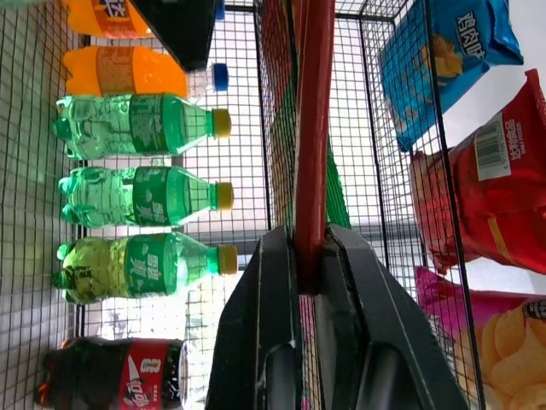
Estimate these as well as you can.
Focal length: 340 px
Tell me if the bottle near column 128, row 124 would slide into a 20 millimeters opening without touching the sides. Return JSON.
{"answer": false}
